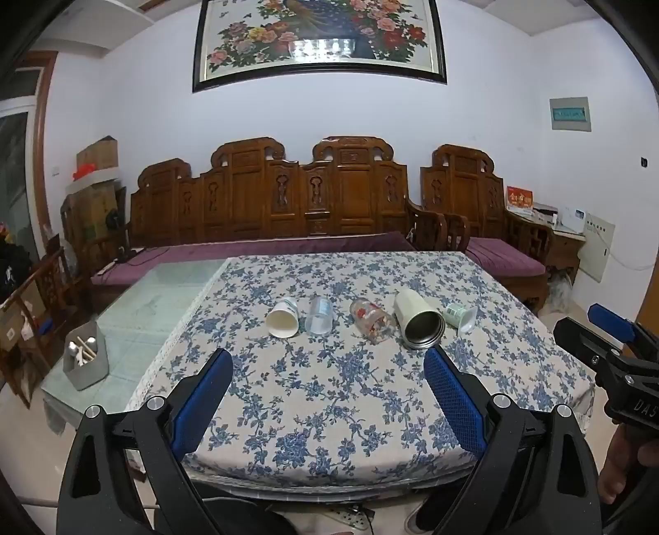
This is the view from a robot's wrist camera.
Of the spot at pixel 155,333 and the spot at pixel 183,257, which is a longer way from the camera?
spot at pixel 183,257
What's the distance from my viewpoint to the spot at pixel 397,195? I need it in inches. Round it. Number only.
61
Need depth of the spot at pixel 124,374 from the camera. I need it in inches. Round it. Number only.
16
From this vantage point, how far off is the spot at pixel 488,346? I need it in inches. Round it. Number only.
19
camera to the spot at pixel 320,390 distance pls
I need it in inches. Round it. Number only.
16
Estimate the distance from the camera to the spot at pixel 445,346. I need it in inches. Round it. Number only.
19
